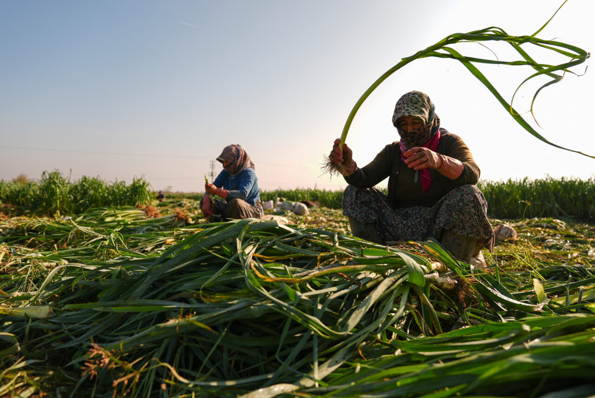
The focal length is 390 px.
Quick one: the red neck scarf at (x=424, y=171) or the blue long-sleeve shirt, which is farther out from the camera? The more distant is the blue long-sleeve shirt.
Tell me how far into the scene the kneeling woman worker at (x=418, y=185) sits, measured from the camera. 5.8 ft.
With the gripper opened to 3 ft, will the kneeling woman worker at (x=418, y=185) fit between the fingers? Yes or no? yes
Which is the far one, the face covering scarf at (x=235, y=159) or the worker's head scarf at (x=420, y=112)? The face covering scarf is the farther one.
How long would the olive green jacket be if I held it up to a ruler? 2.0 ft end to end.
